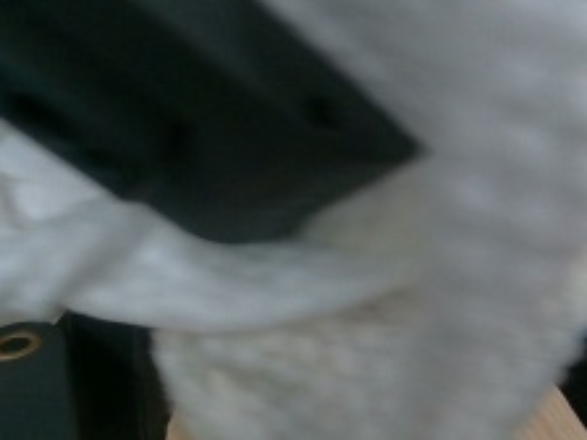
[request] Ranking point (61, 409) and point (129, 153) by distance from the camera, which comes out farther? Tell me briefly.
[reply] Farther: point (61, 409)
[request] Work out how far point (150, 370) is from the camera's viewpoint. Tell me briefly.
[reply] I'd estimate 83 mm.
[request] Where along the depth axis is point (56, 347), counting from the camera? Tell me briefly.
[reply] Roughly 74 mm from the viewpoint.
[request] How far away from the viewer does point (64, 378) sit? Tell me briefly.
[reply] It's 68 mm away.
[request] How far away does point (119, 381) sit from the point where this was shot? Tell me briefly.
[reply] It's about 82 mm away.
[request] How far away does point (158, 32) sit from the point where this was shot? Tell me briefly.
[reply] It's 33 mm away.
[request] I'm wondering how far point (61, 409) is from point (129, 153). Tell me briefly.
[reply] It's about 39 mm.
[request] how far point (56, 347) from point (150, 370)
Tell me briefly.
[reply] About 15 mm, straight-line.
